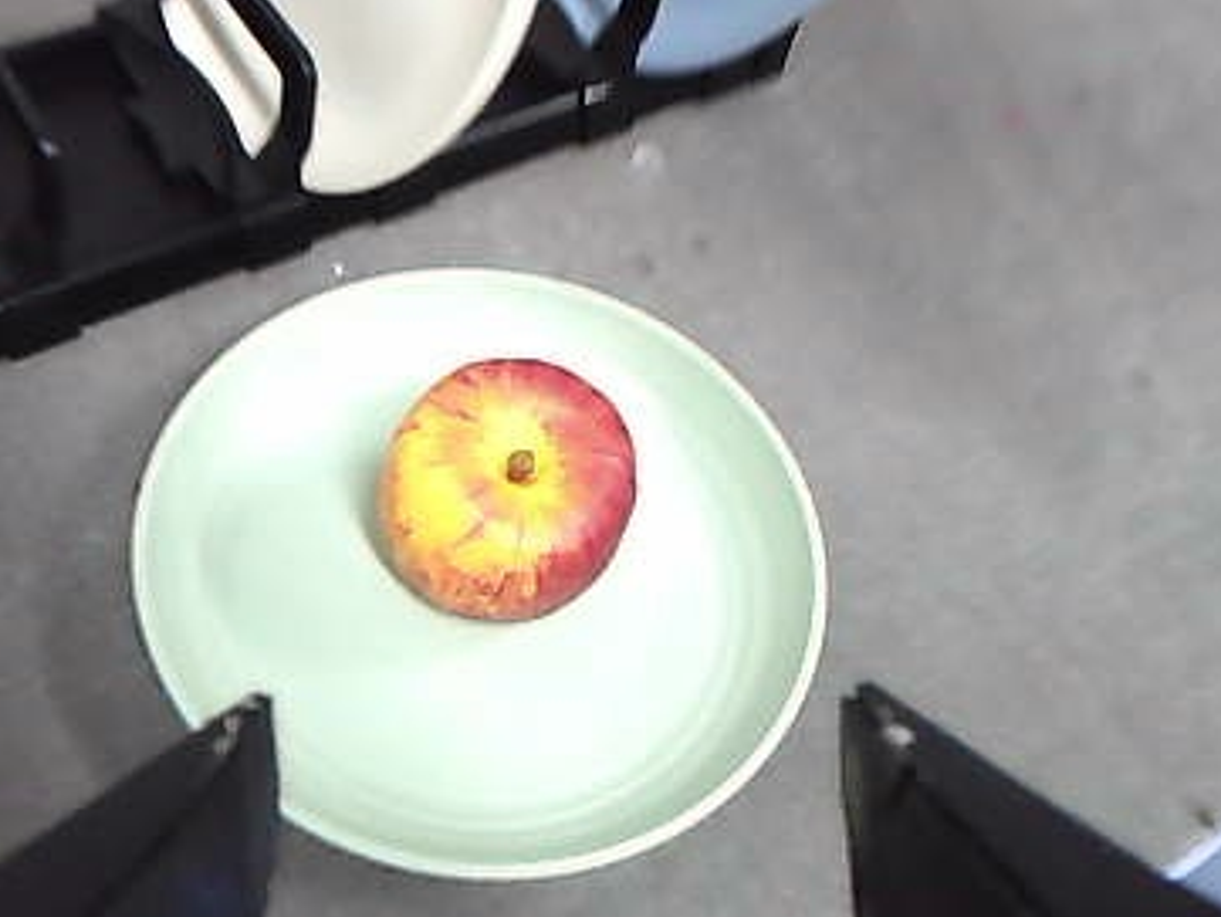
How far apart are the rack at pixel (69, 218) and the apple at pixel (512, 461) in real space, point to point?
161 millimeters
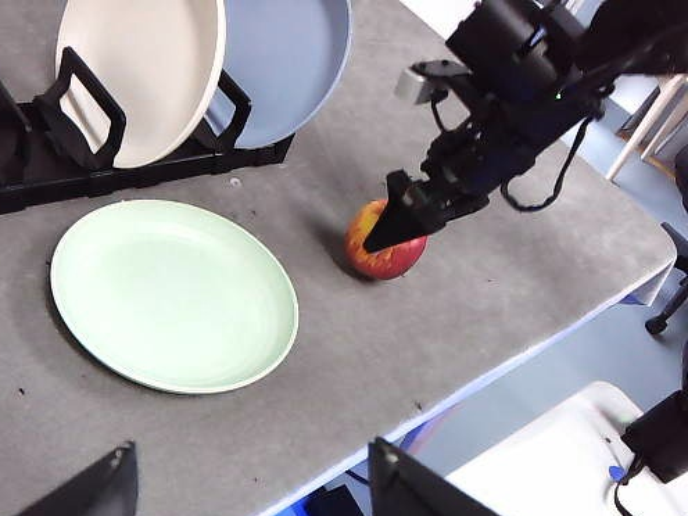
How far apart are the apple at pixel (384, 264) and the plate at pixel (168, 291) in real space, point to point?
211 millimeters
